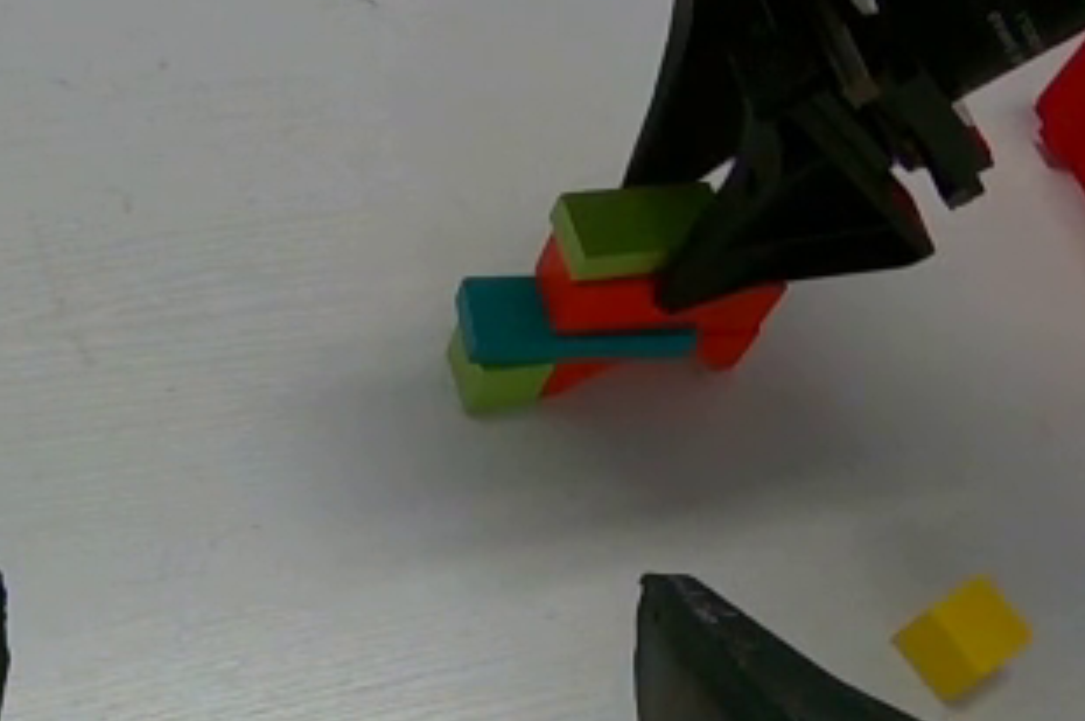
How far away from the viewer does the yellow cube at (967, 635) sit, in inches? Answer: 16.3
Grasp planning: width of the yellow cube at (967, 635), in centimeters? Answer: 3.3
